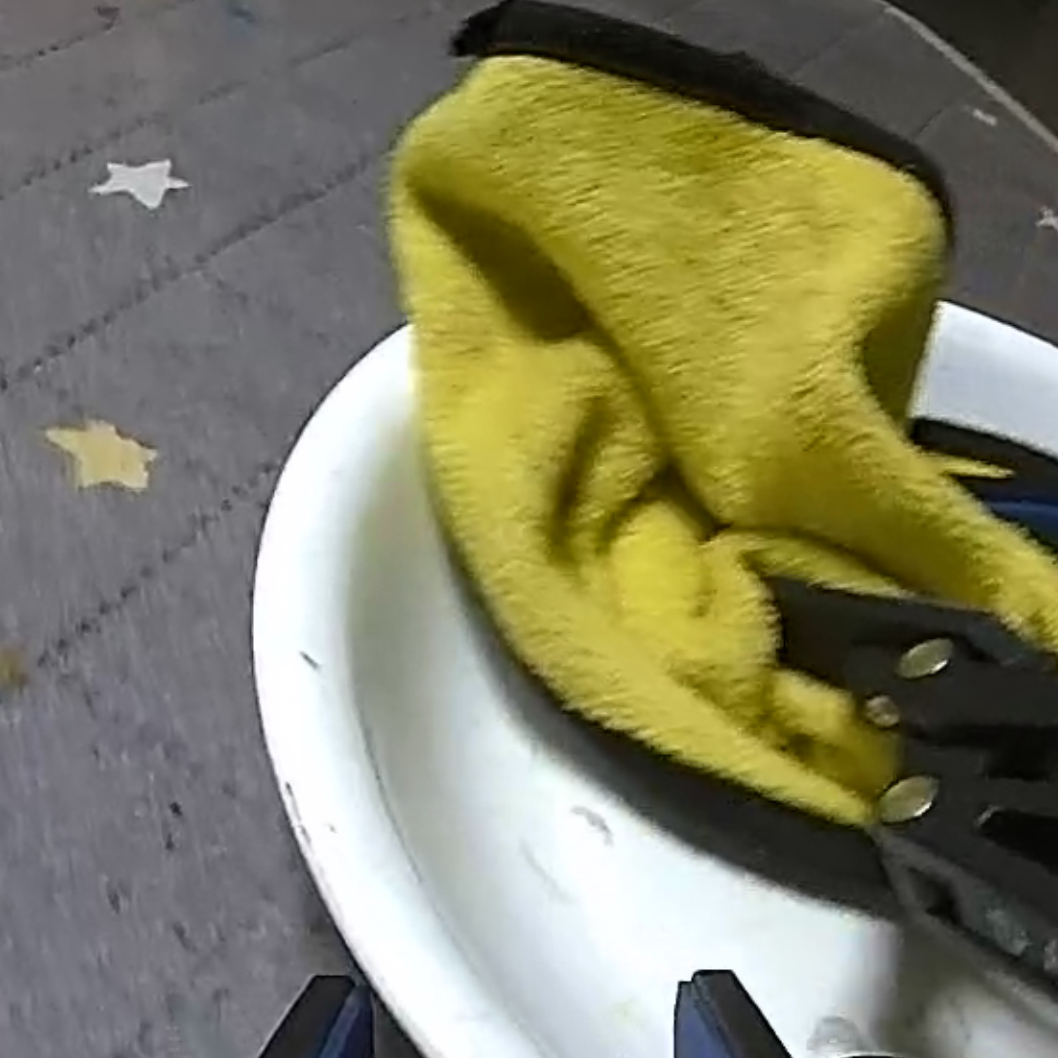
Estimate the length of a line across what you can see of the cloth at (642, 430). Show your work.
Physical size ≈ 8.7 cm
Opposite edges: (442, 523), (934, 297)
Size in pixels = √((934 − 442)² + (523 − 297)²) = 541 px
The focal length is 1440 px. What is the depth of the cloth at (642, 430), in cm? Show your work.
Distance = focal length × physical size ÷ size in pixels = 1440 × 8.7 ÷ 541 = 23.2 cm
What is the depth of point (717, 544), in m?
0.23
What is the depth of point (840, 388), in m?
0.21
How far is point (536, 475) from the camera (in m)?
0.22
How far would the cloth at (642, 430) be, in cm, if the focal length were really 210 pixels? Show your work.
Distance = focal length × physical size ÷ size in pixels = 210 × 8.7 ÷ 541 = 3.4 cm
